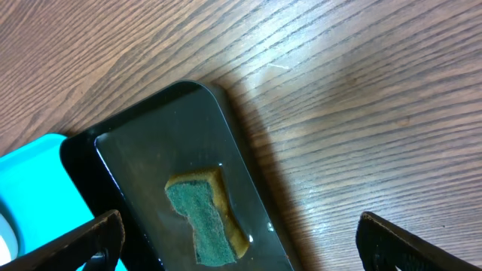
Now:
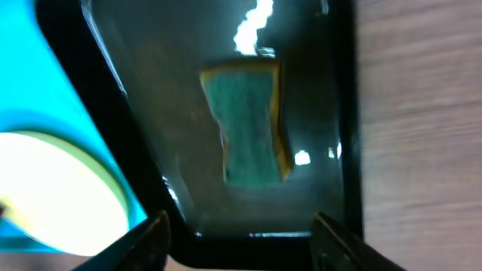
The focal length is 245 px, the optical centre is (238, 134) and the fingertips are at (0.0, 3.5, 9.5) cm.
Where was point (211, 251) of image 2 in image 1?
out of view
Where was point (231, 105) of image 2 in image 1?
[186, 204]
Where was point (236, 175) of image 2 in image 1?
[203, 256]
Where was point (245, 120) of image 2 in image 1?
[197, 214]
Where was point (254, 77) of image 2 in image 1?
[197, 183]
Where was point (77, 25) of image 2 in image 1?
[90, 158]
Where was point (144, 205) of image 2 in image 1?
out of view
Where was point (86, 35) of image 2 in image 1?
[98, 164]
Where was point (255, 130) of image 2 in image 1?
[207, 221]
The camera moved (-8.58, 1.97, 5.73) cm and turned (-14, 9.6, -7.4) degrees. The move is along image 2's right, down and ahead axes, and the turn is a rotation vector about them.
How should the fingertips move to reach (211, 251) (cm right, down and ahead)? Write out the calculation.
Same point in image 1: out of view, so can't triangulate
Estimated depth ≈ 26.6 cm
Right of the camera = (x - centre x) * depth / focal length = (211 - 238) * 26.6 / 245 = -2.9 cm
Down from the camera = (y - centre y) * depth / focal length = (251 - 134) * 26.6 / 245 = 12.7 cm
Offset = (right, down, depth) - fingertips = (-2.9, 12.7, 26.6) - (0.0, 3.5, 9.5) = (-2.9, 9.2, 17.1) cm
Would closing now pinch that exact spot? no
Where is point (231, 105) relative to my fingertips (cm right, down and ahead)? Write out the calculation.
Same point in image 1: (186, 204)
Lens distortion: small
Corrected for the turn = (186, 204) rotated by (14, -9.6, 7.4) degrees = (139, 134)
Shift in x = 139 - 231 = -92 px
Pixels from centre = 139 - 238 = -99 px
Depth = (focal length * move right - pixels from centre * move ahead) / shift = (245 * (-8.58) - (-99) * 5.73) / (-92) = (-2102.1 - (-567.27)) / (-92) = -1534.83 / (-92) = 16.7 cm
Right of the camera = (x - centre x) * depth / focal length = (231 - 238) * 16.7 / 245 = -0.5 cm
Down from the camera = (y - centre y) * depth / focal length = (105 - 134) * 16.7 / 245 = -2.0 cm
Offset = (right, down, depth) - fingertips = (-0.5, -2.0, 16.7) - (0.0, 3.5, 9.5) = (-0.5, -5.5, 7.2) cm
Would closing now pinch that exact spot? no
